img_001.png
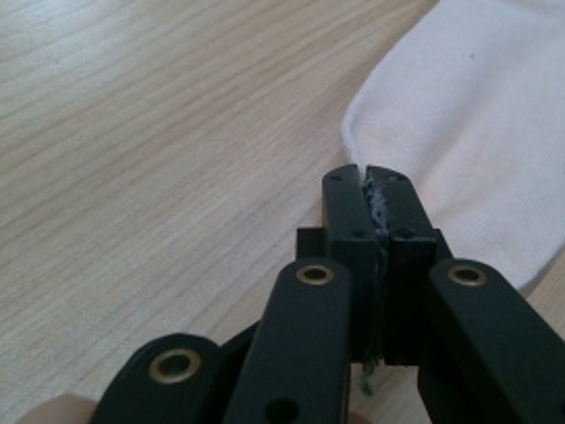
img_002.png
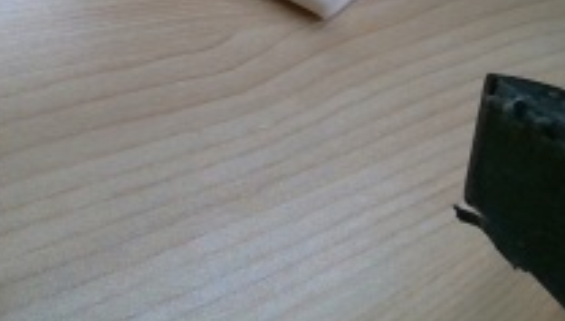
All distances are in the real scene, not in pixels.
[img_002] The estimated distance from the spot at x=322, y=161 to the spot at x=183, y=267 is five centimetres.
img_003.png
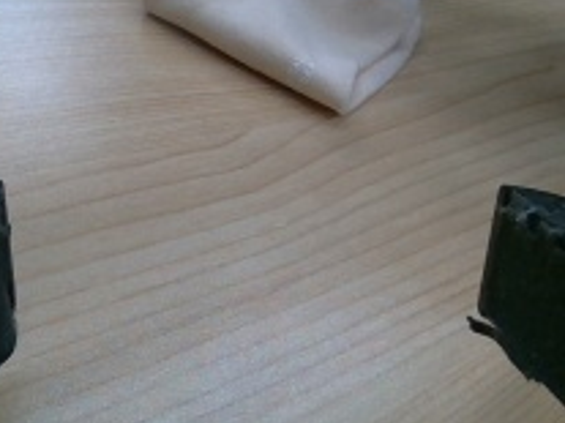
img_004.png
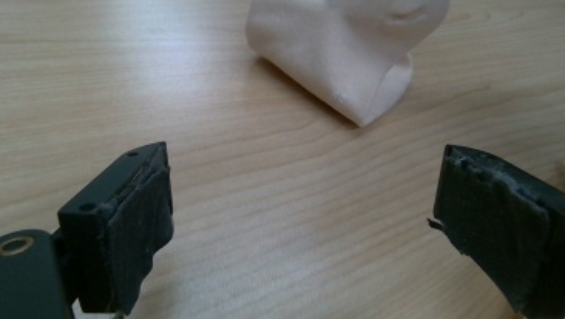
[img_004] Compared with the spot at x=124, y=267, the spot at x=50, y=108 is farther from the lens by seven centimetres.
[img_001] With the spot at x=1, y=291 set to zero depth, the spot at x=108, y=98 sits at three centimetres.
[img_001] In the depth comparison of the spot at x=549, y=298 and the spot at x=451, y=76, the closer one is the spot at x=549, y=298.
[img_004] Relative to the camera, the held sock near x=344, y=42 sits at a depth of eighteen centimetres.
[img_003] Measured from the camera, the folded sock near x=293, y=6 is twenty-one centimetres away.
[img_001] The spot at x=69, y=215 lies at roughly twelve centimetres from the camera.
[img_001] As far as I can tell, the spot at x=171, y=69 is fifteen centimetres from the camera.
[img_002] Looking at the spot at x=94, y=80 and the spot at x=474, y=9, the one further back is the spot at x=474, y=9.
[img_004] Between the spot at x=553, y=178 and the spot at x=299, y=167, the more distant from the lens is the spot at x=553, y=178.
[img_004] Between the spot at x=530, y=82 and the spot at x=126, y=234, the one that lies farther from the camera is the spot at x=530, y=82.
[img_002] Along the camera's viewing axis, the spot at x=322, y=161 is sixteen centimetres out.
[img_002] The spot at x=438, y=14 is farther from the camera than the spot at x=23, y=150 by nine centimetres.
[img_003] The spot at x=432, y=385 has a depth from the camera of fourteen centimetres.
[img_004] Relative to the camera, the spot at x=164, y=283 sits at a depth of eleven centimetres.
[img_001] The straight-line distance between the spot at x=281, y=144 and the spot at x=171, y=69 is four centimetres.
